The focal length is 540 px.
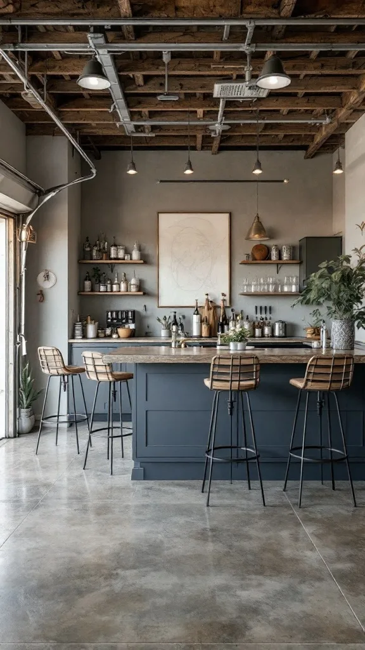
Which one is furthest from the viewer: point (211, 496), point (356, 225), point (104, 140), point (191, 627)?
point (104, 140)

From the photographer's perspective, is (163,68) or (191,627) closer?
(191,627)

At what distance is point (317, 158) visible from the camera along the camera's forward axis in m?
7.91

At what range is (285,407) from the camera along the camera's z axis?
472 cm

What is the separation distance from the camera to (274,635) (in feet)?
8.07

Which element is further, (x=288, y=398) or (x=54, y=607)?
(x=288, y=398)

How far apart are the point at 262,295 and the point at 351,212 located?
5.91ft

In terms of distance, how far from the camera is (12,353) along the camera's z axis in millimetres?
6414

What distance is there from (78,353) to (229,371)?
3353 millimetres

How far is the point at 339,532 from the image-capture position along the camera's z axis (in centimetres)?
363

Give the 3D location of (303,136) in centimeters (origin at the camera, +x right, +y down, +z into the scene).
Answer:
(168, -261, 744)

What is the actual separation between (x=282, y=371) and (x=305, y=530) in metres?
1.46

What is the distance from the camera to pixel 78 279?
25.4 feet

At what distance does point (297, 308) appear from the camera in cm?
794

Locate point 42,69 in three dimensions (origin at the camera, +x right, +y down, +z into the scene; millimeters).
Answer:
(-1292, -2358, 4949)

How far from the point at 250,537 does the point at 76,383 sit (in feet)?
13.1

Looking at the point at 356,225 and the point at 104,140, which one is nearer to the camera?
the point at 356,225

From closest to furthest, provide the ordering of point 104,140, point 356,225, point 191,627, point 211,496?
1. point 191,627
2. point 211,496
3. point 356,225
4. point 104,140

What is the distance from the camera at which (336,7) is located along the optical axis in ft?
13.5

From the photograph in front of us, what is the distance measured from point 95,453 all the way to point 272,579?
3017 millimetres

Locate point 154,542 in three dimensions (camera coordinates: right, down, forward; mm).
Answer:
(-178, 1403, 3461)

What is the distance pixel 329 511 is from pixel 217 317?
4141mm

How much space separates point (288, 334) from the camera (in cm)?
789
